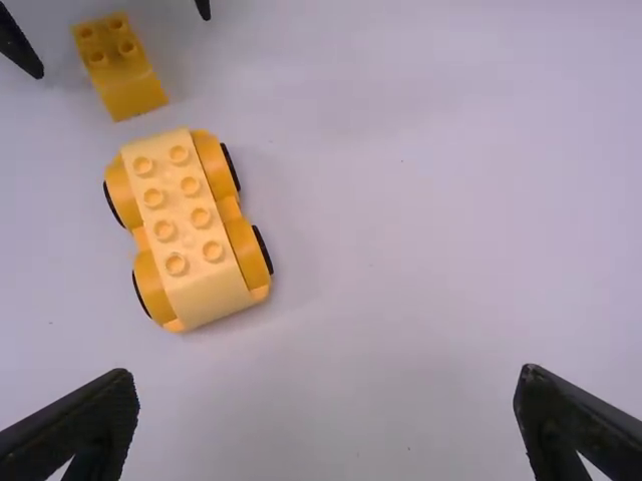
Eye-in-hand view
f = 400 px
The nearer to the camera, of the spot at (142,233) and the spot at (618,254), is the spot at (142,233).
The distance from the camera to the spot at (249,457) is one hundred eighty-four millimetres.
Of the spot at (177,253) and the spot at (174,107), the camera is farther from the spot at (174,107).
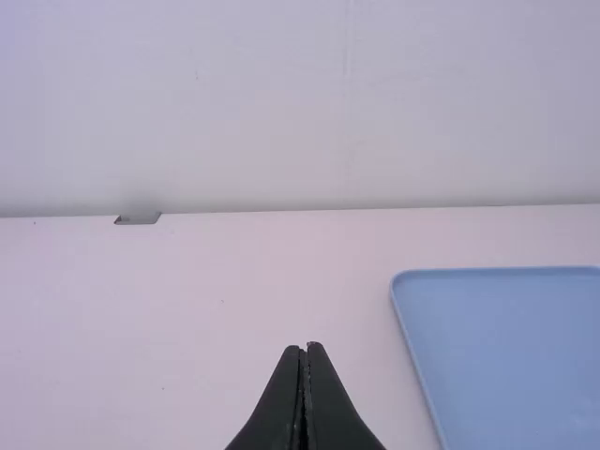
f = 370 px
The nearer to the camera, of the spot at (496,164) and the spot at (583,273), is the spot at (583,273).
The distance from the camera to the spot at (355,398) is three hundred two millimetres.
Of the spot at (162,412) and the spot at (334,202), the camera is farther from the spot at (334,202).
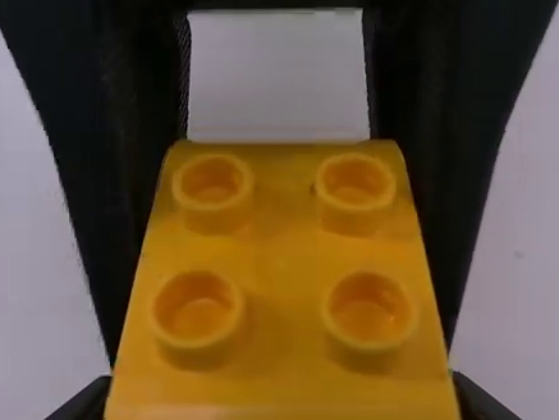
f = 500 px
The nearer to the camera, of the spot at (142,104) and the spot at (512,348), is the spot at (142,104).
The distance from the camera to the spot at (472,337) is one hundred fourteen millimetres.
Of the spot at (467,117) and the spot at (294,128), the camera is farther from the spot at (294,128).
